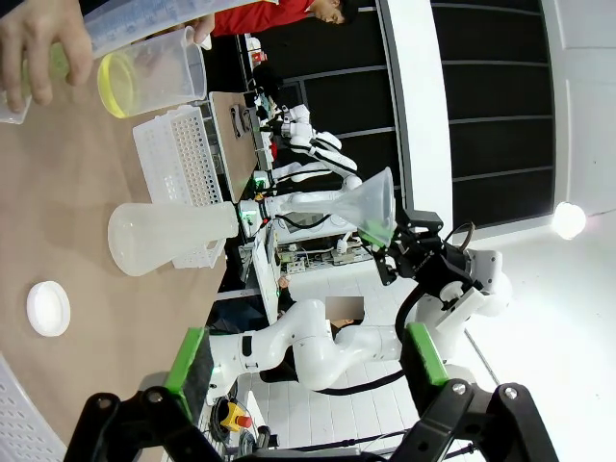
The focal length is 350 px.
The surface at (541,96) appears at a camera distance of 390 centimeters.
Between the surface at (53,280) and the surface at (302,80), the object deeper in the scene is the surface at (302,80).
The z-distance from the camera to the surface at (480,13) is 348 centimeters.
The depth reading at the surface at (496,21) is 351 centimeters.
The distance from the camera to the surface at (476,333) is 319 centimeters.
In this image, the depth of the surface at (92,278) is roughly 35 centimeters.
